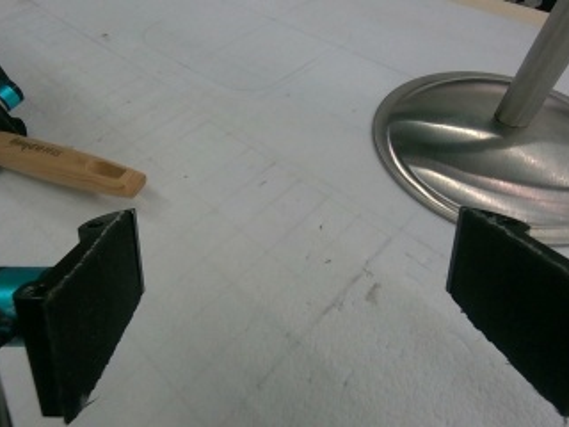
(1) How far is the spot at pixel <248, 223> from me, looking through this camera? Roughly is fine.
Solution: 20 cm.
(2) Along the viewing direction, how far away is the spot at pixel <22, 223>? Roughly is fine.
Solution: 19 cm.
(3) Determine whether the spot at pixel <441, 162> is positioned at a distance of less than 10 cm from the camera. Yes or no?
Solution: No.
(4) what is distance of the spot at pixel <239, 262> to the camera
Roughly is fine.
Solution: 18 cm.
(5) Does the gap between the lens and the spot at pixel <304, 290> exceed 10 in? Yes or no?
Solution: No.
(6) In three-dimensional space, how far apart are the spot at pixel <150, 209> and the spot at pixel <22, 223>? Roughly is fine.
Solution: 7 cm.
